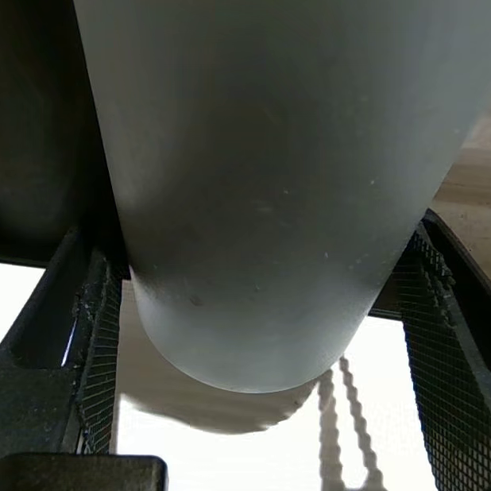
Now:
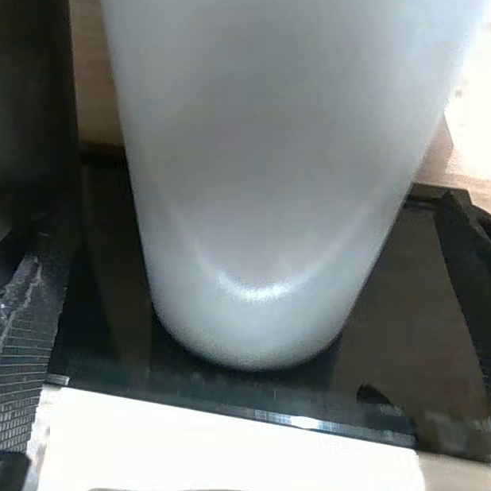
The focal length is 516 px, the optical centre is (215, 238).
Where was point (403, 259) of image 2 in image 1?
hidden
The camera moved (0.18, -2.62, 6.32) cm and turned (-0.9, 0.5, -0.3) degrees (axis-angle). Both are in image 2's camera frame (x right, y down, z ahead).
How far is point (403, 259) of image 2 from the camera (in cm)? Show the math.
Same point in image 1: hidden, so can't triangulate
Estimated depth ~ 17.2 cm
